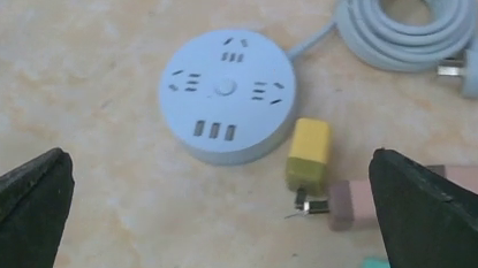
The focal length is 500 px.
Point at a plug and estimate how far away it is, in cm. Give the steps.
Pixel: (470, 64)
Endpoints: (462, 95), (466, 49)
Size in pixels = sqrt((466 - 462)^2 + (95 - 49)^2) = 46 px
Real size ≈ 3.5 cm
Distance = focal length * real size / size in pixels = 500 * 3.5 / 46 = 38.0 cm
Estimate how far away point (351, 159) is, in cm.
37.9
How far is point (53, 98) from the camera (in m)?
0.436
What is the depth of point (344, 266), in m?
0.346
